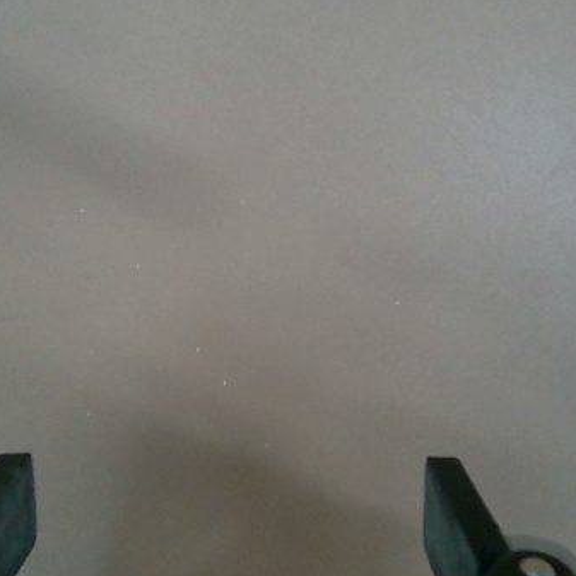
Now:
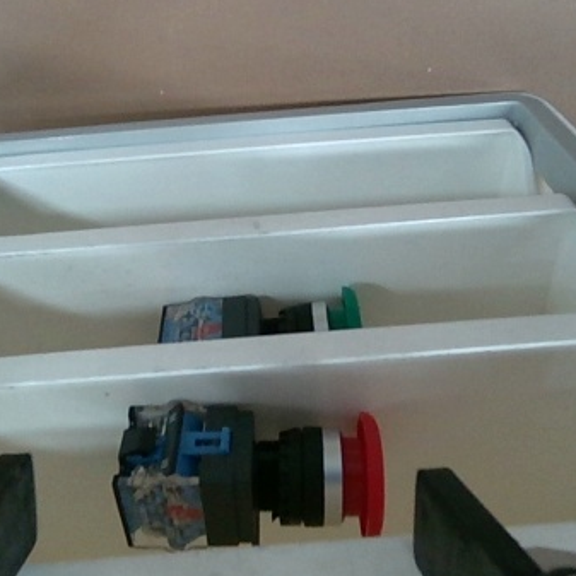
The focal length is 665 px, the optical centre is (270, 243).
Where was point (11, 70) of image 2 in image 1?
out of view
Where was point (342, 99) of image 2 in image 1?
out of view
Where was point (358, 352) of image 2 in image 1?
out of view
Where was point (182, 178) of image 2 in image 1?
out of view
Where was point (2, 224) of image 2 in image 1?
out of view
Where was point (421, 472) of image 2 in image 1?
on the gripper
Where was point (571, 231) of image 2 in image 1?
out of view
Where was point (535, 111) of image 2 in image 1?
out of view
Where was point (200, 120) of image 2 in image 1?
out of view
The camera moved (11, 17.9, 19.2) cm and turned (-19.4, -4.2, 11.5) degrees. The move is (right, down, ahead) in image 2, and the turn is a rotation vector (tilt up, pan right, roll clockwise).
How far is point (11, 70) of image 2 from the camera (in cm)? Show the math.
Same point in image 1: out of view, so can't triangulate
Depth by eye ~ 30.5 cm
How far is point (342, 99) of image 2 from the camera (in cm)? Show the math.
Same point in image 1: out of view, so can't triangulate
Depth by eye ~ 31.3 cm
